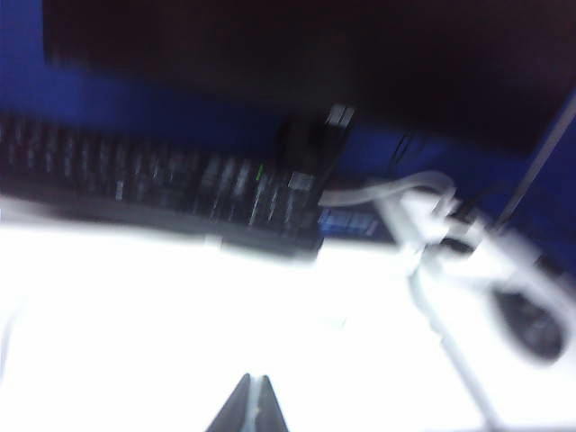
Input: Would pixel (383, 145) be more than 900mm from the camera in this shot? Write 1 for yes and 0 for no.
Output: 0
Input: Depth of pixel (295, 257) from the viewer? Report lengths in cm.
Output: Approx. 46.1cm
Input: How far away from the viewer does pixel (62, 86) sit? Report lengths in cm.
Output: Approx. 53.5cm
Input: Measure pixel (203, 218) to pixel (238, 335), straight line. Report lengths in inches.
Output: Approx. 5.2in
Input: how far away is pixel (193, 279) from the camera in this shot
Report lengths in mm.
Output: Approx. 385mm
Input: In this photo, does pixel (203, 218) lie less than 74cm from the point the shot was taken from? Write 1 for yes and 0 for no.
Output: 1
